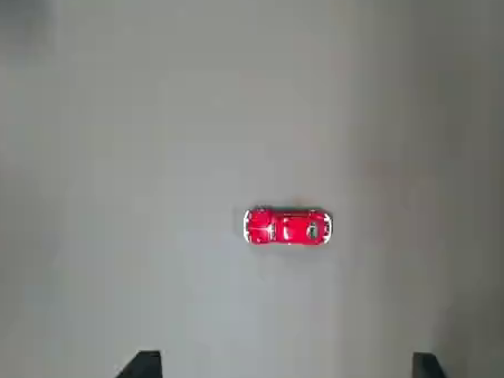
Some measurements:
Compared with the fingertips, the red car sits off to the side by 2.3 inches to the left.
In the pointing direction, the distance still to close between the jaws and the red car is 16.3 inches.
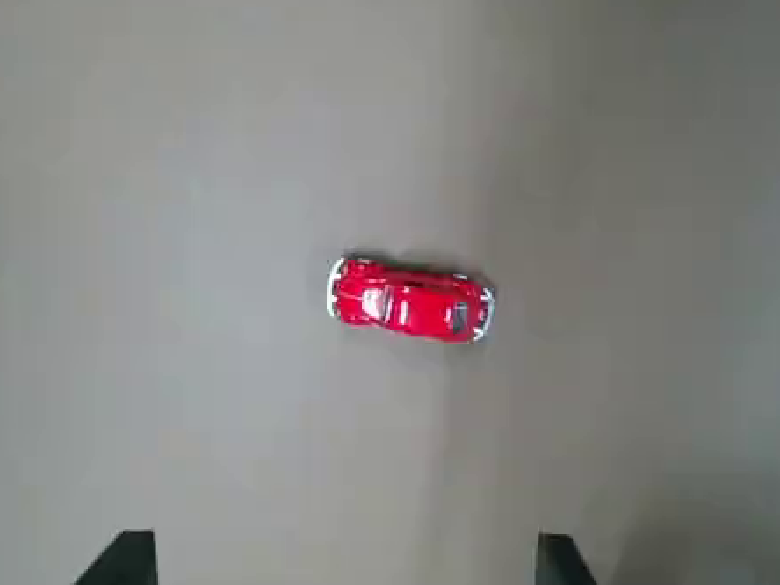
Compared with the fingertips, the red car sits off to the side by 1.5 inches to the right.
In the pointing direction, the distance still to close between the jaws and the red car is 12.4 inches.
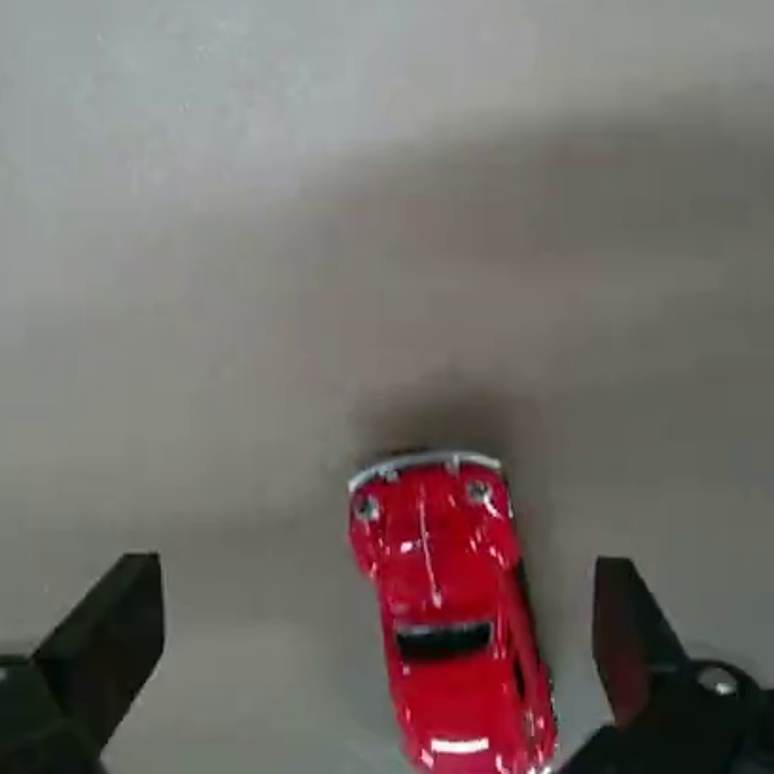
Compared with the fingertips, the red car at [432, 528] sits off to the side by 0.4 inches to the right.
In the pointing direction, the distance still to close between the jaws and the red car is 1.4 inches.
